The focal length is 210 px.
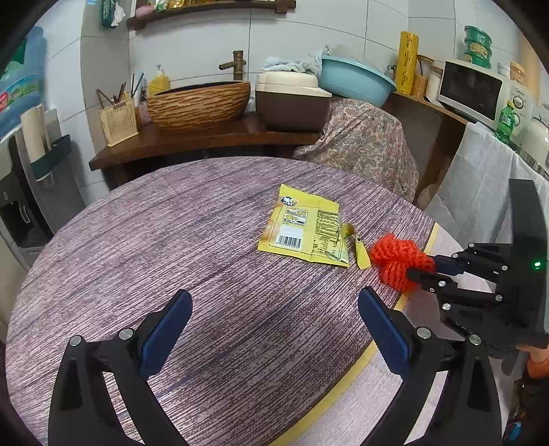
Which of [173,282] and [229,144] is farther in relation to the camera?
[229,144]

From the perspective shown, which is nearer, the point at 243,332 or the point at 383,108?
the point at 243,332

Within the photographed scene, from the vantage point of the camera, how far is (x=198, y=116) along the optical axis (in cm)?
54.4

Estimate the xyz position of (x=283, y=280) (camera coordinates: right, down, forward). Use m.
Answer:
(0.009, 0.052, 0.218)

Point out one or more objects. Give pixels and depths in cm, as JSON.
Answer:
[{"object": "woven basin", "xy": [199, 103], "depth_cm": 50.9}, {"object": "brown box", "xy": [292, 103], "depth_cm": 51.4}, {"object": "torn yellow snack wrapper", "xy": [304, 232], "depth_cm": 25.6}, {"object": "round purple table", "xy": [172, 240], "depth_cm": 24.7}, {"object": "wooden counter", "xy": [206, 137], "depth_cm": 55.5}, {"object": "blue tub", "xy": [357, 81], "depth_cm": 56.2}]

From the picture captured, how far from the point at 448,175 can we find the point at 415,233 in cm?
52.0

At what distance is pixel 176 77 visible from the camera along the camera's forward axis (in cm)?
71.5

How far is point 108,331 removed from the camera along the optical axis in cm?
14.8

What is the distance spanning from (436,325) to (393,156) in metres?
0.703

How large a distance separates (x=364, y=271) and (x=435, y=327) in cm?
11.8

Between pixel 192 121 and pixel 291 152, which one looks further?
pixel 291 152

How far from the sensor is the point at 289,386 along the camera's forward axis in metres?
0.140

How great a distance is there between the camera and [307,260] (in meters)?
0.234

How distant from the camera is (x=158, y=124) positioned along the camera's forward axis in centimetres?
56.7

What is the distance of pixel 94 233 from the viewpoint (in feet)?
0.791

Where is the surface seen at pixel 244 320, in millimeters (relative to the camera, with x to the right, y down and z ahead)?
(-29, 84, 184)

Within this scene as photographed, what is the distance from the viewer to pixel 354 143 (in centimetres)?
63.2

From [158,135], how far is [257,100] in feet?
1.176
